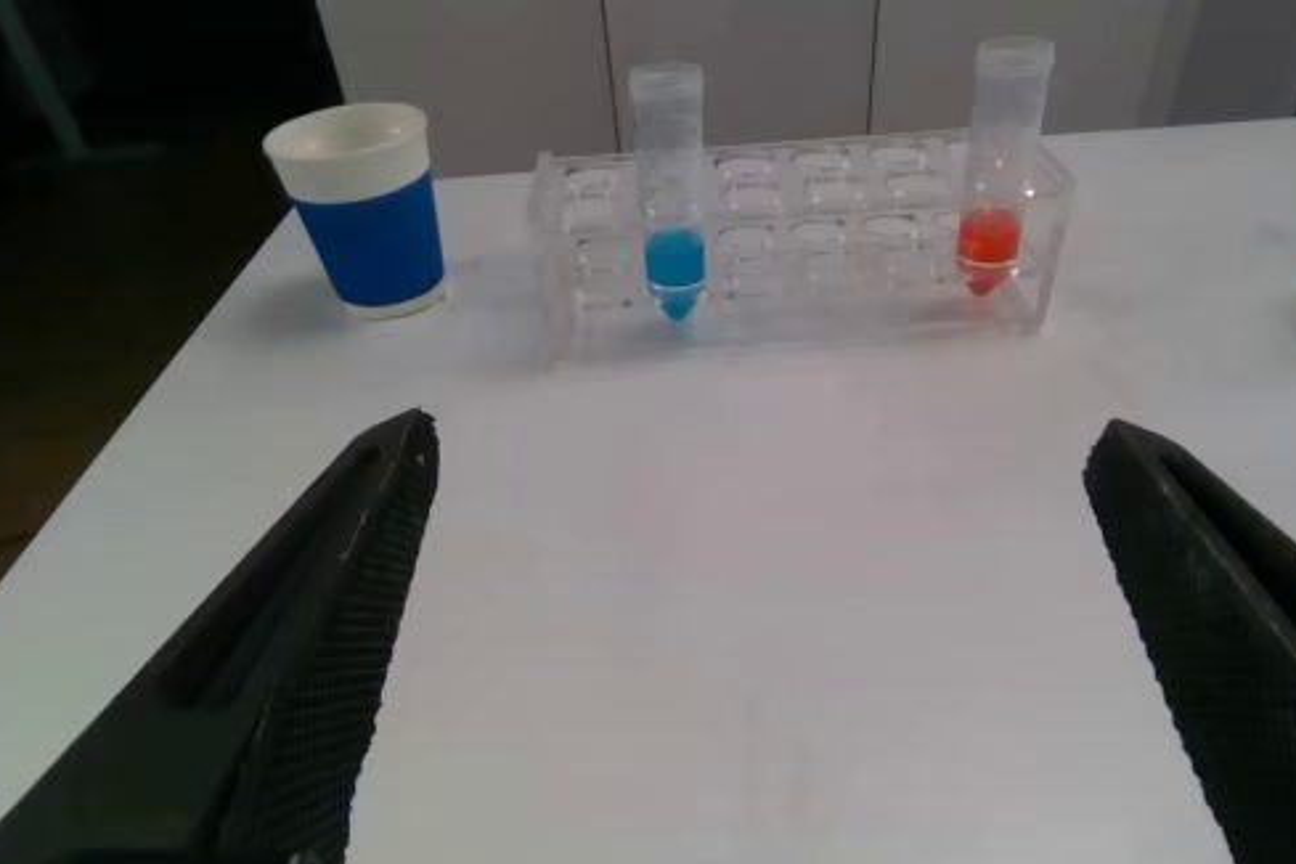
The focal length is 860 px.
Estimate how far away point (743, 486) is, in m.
0.339
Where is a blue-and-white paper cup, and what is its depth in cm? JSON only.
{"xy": [353, 160], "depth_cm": 39.5}
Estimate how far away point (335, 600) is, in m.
0.085
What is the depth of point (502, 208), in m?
0.558
